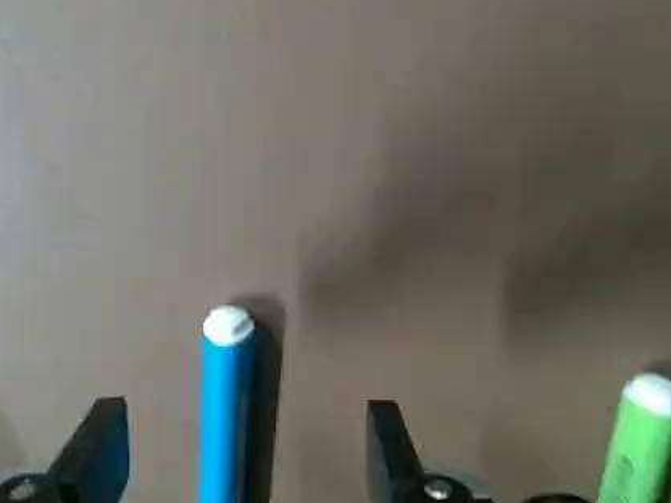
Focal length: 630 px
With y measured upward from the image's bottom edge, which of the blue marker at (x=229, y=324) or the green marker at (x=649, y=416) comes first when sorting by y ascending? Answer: the green marker
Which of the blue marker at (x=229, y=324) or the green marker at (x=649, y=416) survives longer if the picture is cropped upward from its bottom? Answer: the blue marker
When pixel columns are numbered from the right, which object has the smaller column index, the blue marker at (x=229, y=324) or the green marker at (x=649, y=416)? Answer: the green marker
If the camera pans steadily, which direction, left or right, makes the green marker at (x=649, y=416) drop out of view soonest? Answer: left
